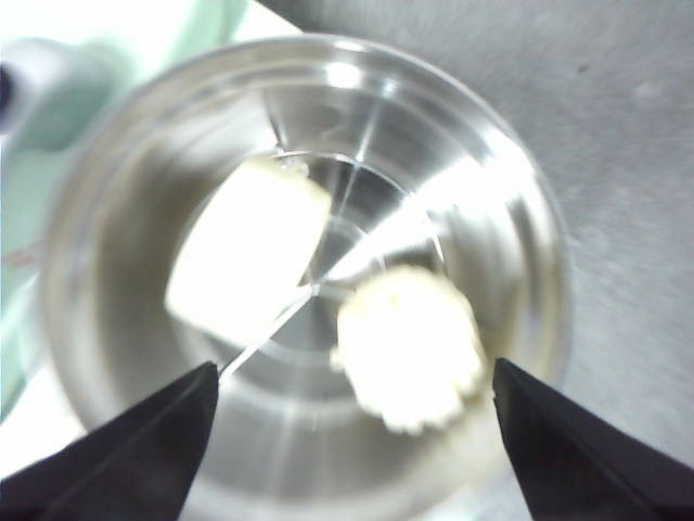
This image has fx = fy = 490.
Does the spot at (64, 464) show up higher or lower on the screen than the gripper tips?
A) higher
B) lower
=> B
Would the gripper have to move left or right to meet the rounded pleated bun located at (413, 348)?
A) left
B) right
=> B
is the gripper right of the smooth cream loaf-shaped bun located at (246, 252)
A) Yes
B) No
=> A
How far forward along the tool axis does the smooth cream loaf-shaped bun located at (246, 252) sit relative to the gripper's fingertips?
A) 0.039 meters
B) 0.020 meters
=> A
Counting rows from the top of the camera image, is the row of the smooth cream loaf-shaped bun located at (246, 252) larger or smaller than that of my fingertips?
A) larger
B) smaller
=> B
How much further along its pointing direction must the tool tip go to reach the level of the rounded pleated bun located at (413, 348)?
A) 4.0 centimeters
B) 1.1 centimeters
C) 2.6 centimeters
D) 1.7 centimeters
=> A
